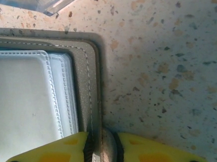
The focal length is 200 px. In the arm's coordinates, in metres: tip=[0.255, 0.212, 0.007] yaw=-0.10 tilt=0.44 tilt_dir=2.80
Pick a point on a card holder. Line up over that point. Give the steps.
Card holder: pixel (86, 62)
Going straight down, the gripper lands at: (103, 140)
Gap right in the picture ~ -0.007 m
Gap up in the picture ~ 0.040 m
Picture right, in the arm's axes = (cos(yaw), sin(yaw)) = (cos(-0.10), sin(-0.10)) = (0.995, -0.100)
Picture up, in the arm's axes = (-sin(yaw), cos(yaw)) = (0.100, 0.995)
Move = gap right * picture right + gap up * picture up = -0.007 * (0.995, -0.100) + 0.040 * (0.100, 0.995) = (-0.003, 0.041) m
Goal = tip + move = (0.255, 0.212) + (-0.003, 0.041) = (0.252, 0.253) m
Distance to move = sqrt((-0.003)**2 + 0.041**2) = 0.041 m
Lined up to begin with (within 0.02 m)? 0.041 >= 0.02, so no
